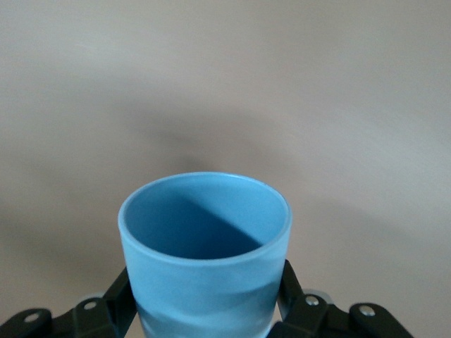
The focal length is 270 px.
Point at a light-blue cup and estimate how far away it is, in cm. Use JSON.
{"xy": [204, 235], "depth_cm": 16.2}
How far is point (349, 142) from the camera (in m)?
0.267
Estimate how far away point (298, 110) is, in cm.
27.2
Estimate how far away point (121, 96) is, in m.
0.305
